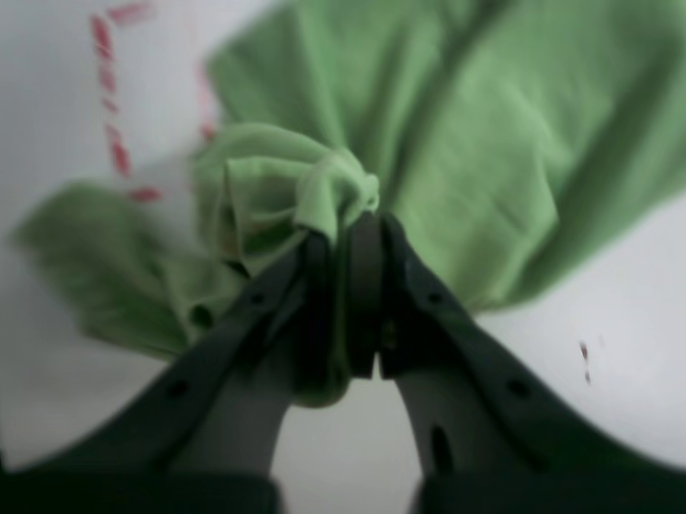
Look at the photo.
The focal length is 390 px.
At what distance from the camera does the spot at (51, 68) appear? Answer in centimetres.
32.1 cm
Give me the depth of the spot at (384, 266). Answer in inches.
3.8 in
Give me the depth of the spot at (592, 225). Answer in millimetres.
214 mm
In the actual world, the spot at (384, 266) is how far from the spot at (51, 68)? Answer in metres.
0.369 m
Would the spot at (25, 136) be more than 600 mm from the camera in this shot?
nope
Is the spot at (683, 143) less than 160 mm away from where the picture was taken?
nope
